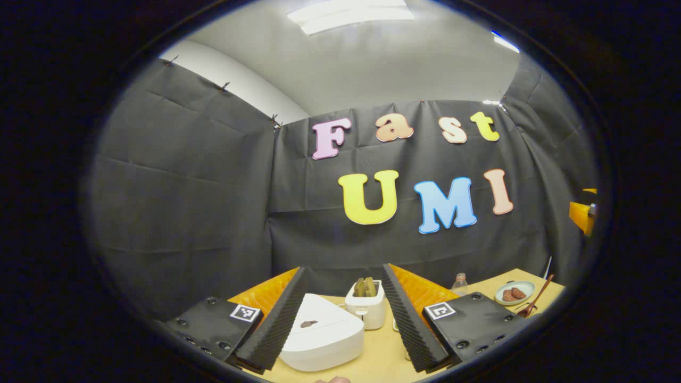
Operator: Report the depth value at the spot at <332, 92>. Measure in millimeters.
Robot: 2394 millimeters
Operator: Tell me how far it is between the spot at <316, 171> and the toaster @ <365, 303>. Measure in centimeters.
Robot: 92.0 centimeters
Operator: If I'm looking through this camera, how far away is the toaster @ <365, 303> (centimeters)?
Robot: 44.5 centimeters
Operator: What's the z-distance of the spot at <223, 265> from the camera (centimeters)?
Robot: 69.8 centimeters
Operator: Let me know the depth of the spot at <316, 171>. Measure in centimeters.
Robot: 111.8 centimeters
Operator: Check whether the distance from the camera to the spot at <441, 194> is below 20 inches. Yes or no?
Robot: No
